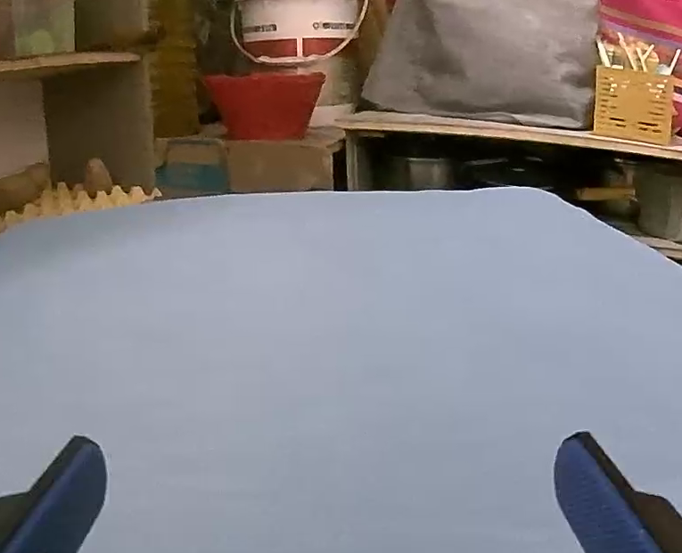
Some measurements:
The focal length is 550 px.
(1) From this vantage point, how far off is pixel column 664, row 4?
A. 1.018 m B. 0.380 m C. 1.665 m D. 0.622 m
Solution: A. 1.018 m
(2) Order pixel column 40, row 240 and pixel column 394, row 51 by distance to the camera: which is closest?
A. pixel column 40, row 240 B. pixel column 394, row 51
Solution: A. pixel column 40, row 240
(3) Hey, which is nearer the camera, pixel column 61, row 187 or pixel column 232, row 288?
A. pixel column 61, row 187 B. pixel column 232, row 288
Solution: B. pixel column 232, row 288
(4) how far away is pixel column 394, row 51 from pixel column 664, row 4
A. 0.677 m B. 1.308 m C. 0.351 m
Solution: A. 0.677 m
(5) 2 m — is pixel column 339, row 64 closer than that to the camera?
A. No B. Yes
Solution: B. Yes
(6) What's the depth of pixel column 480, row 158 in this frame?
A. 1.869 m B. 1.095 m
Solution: B. 1.095 m
